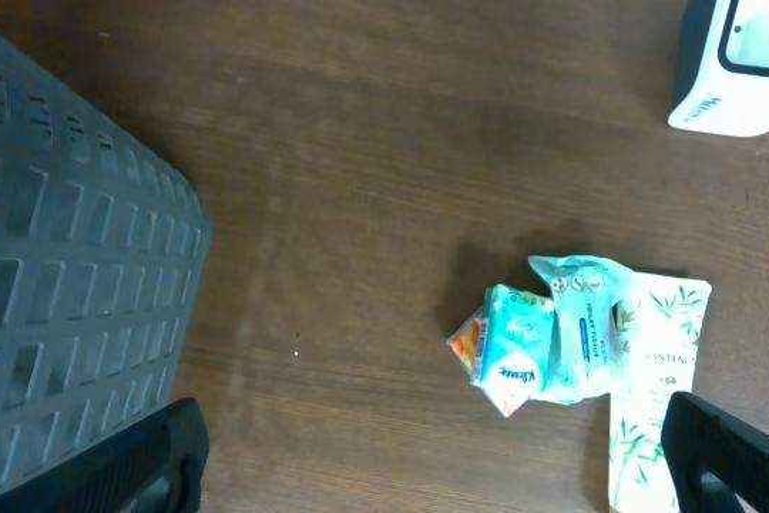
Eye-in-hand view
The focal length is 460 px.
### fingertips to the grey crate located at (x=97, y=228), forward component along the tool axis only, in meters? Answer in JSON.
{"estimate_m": 0.141}

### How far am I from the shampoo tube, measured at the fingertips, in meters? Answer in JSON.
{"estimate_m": 0.331}

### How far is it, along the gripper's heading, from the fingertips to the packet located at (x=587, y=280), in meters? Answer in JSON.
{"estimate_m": 0.241}

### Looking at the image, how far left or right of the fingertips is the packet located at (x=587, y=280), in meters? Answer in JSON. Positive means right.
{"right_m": 0.115}

